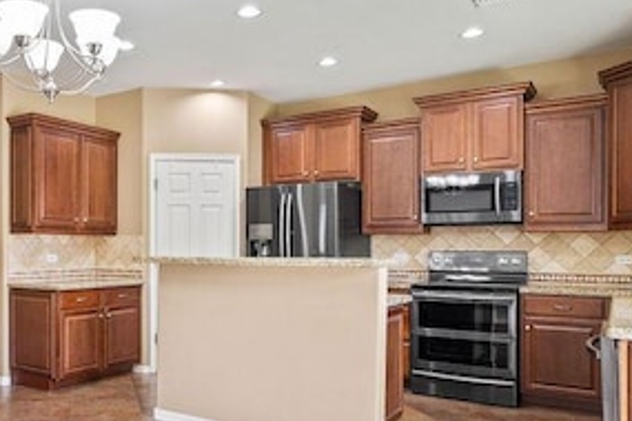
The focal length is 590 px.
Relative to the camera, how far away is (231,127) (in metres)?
5.85

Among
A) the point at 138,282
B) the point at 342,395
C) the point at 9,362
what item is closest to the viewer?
the point at 342,395

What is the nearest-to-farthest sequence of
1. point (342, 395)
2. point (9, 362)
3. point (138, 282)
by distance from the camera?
point (342, 395), point (9, 362), point (138, 282)

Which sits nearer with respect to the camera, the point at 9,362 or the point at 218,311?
the point at 218,311

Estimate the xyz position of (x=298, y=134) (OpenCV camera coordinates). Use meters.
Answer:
(-0.23, -0.74, 6.00)

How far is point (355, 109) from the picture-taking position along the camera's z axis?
5798 millimetres

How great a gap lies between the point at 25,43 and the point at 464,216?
394cm

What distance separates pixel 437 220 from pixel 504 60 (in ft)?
4.58

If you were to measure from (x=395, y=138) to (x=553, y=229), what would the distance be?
1.45 meters

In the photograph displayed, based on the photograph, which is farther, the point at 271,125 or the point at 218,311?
the point at 271,125

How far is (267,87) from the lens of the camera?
5.85 m

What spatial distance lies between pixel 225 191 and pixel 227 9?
2.19m

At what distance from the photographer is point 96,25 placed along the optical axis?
2475mm

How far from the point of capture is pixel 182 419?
3829mm

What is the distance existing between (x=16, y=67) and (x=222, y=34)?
71.5 inches

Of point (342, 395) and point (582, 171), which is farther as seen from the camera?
point (582, 171)

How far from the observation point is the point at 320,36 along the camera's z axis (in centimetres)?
454

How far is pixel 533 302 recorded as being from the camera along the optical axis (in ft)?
16.3

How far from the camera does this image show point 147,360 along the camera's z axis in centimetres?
543

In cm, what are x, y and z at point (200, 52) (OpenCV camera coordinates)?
(-93, -124, 467)

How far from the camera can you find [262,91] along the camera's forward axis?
6.01 metres

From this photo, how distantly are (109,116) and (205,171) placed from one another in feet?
3.68

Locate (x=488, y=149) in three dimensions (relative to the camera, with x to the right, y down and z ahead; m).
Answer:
(1.32, -0.48, 5.40)
